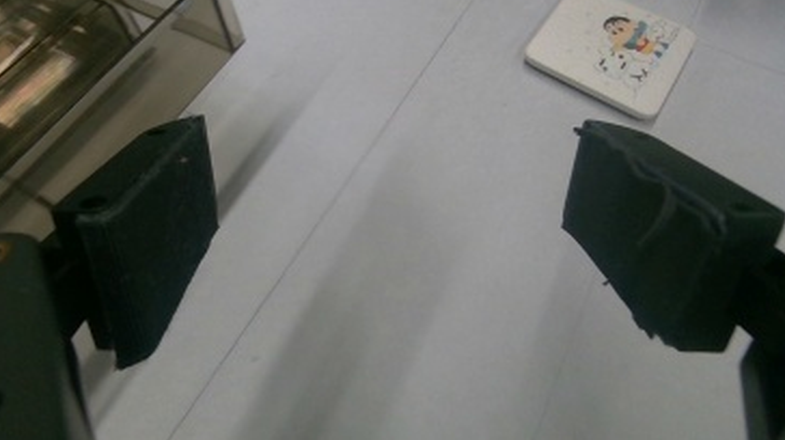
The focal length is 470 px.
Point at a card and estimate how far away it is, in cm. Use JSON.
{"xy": [607, 50], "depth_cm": 19.6}
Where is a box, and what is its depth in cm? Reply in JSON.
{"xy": [35, 50], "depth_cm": 18.6}
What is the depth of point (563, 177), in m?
0.175
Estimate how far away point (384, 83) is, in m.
0.196
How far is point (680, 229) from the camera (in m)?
0.072
